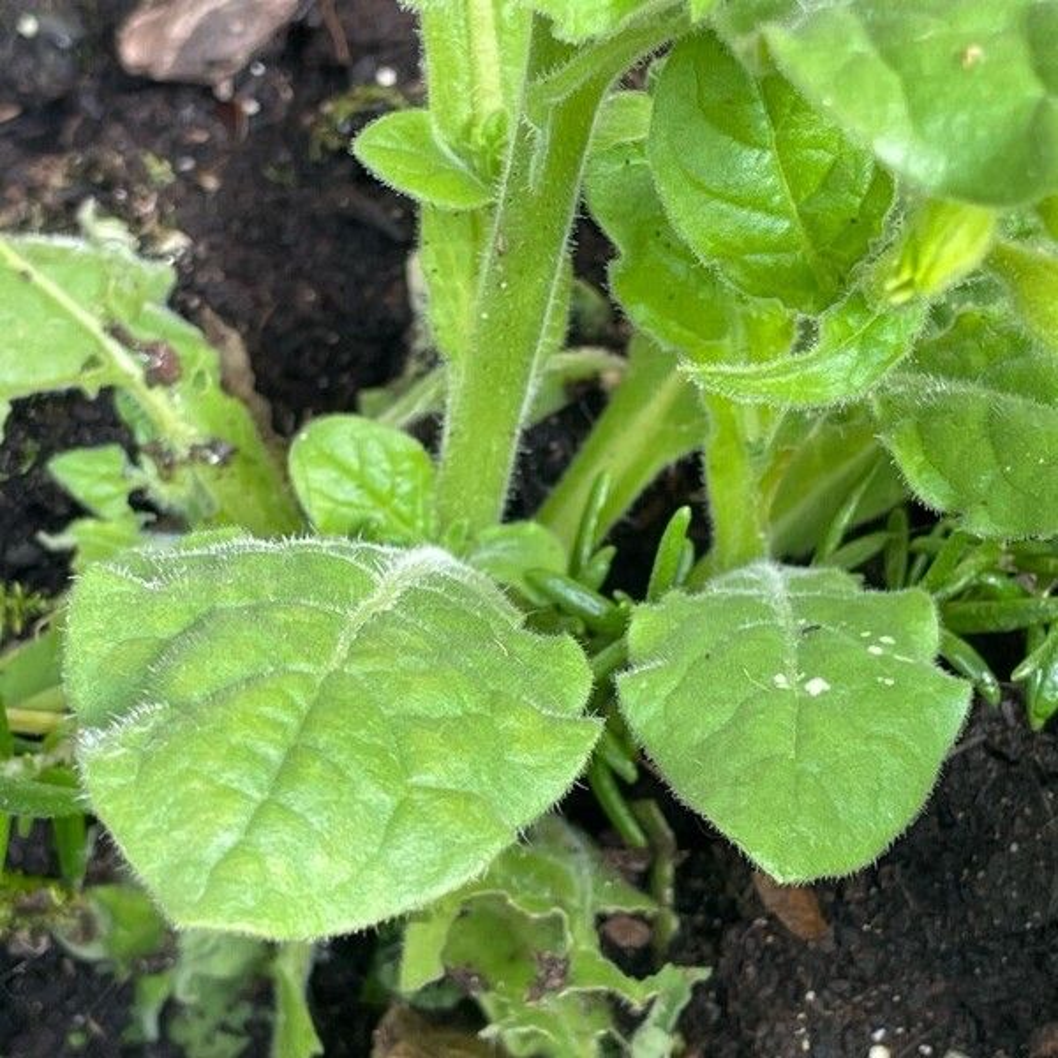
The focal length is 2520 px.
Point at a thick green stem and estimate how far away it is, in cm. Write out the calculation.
Pixel: (515, 297)
Endpoints: (462, 522), (565, 50)
Apparent size = √((565 − 462)² + (522 − 50)²) = 483 px
Real size ≈ 6.5 cm
Distance = focal length × real size / apparent size = 2520 × 6.5 / 483 = 33.9 cm
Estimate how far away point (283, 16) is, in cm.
44.0
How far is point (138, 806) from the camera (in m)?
0.28
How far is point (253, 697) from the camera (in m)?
0.29
